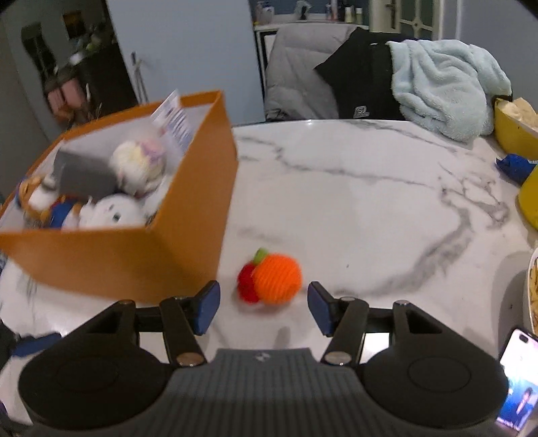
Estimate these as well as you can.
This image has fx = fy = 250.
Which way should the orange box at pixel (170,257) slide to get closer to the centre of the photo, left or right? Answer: right
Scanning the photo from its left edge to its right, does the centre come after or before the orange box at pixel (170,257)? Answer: after
